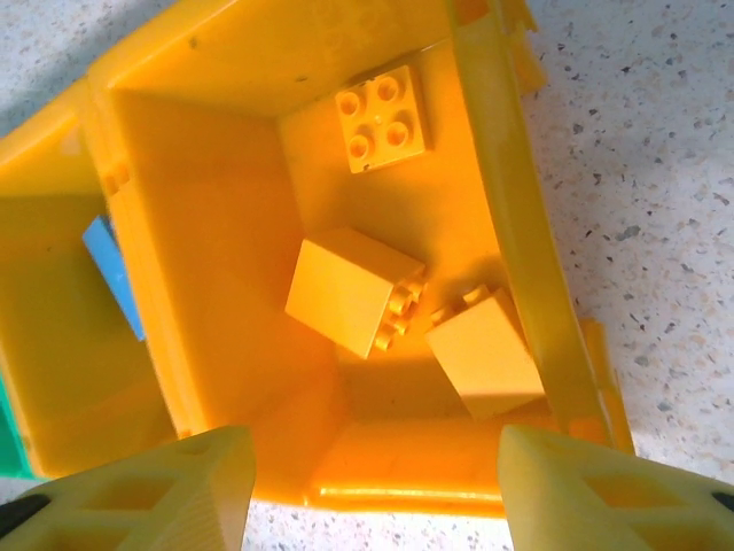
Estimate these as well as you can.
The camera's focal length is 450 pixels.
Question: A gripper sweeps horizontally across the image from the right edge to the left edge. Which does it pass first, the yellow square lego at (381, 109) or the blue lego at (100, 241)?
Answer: The yellow square lego.

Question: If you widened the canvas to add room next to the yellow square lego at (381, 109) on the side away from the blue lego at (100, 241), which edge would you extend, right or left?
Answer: Right.

